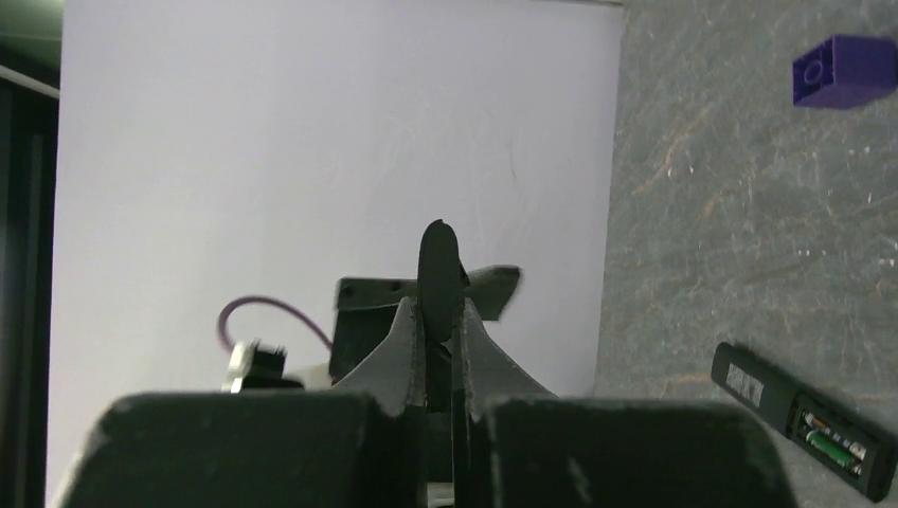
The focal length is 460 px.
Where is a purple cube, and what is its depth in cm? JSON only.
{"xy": [843, 73], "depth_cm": 27.1}
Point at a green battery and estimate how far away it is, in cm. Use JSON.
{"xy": [840, 455], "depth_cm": 28.4}
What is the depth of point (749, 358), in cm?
37.2
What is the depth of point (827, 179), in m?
0.319
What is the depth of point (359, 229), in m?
0.787
